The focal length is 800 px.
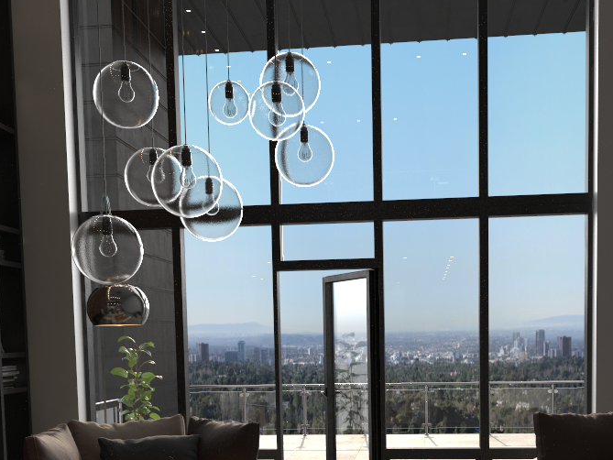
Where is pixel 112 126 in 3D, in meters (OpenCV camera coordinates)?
(-1.66, -0.85, 7.28)

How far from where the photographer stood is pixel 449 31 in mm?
6960

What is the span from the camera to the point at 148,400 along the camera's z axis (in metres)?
6.93

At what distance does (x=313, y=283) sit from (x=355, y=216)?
705 inches

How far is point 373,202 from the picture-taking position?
6.76 metres

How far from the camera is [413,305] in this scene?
6713mm

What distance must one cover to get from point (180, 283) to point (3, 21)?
8.38 ft

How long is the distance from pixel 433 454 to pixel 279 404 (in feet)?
4.47

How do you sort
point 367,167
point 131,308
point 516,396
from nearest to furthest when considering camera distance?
point 131,308
point 516,396
point 367,167

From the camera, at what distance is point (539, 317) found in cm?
655

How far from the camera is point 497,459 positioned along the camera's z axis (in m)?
6.43

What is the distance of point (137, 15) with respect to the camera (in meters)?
7.36

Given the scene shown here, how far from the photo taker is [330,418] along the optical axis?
7.30 metres

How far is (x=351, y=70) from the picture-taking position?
7.04 meters

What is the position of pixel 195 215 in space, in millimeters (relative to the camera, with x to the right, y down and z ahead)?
(-376, -43, 2811)

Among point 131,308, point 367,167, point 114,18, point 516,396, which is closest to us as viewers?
point 131,308

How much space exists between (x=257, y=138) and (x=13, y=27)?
2.19 meters

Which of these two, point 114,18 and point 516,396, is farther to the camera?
point 114,18

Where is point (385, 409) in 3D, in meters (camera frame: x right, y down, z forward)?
(0.65, 1.47, 6.53)

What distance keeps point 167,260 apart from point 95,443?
2.23 metres

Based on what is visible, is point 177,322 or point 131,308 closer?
point 131,308

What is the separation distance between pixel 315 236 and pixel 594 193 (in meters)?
2.27
